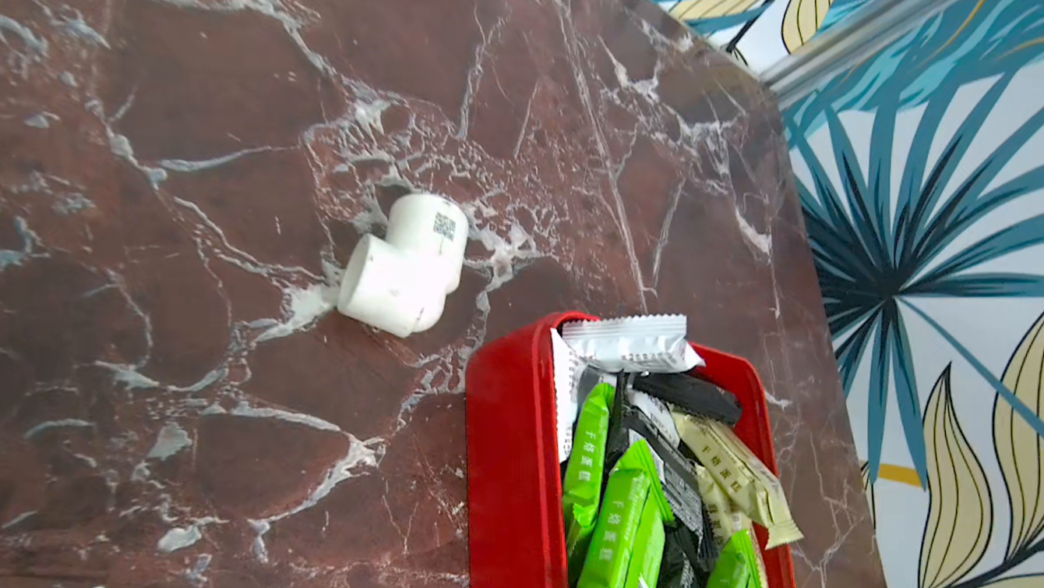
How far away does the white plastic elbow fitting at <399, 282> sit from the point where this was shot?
Approximately 21.7 centimetres.
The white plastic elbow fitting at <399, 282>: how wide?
Approximately 4.6 centimetres.
